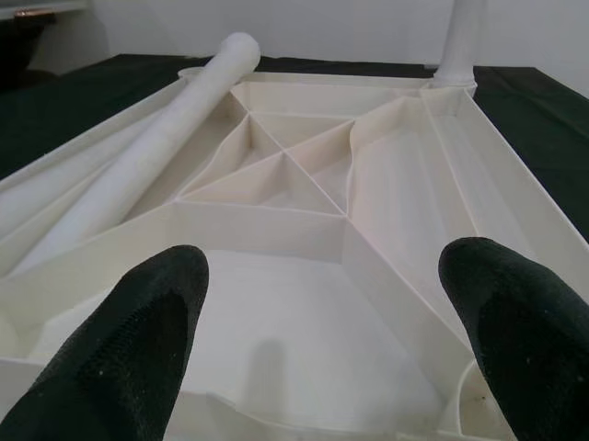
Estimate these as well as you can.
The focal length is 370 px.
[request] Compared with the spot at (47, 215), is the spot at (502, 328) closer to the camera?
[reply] Yes.
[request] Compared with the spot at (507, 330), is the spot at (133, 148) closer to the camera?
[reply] No.
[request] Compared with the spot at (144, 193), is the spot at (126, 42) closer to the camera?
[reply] No.
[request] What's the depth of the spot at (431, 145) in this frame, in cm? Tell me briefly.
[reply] Maybe 31.7 centimetres.
